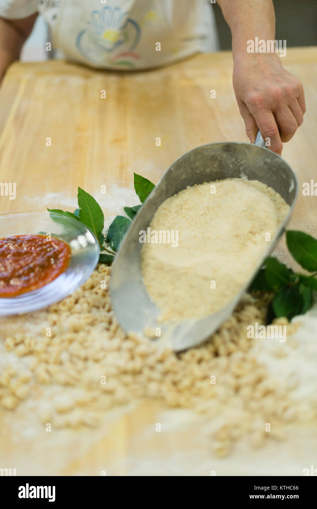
**Before I do anything, I need to know how wide the metal scoop located at (168, 186) is. Round it.**
Best guess: 13 cm.

